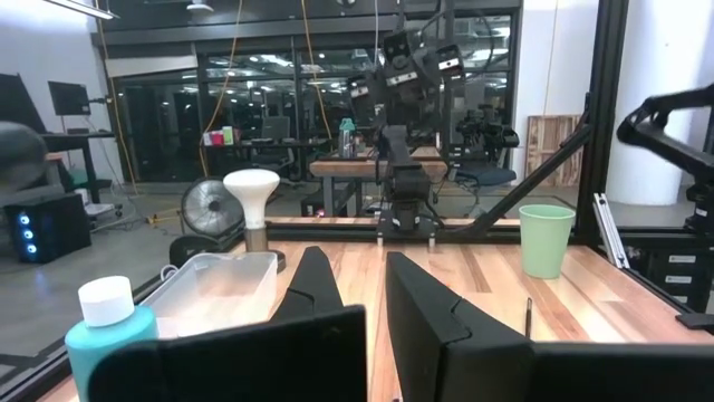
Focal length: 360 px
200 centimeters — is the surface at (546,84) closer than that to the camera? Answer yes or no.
no

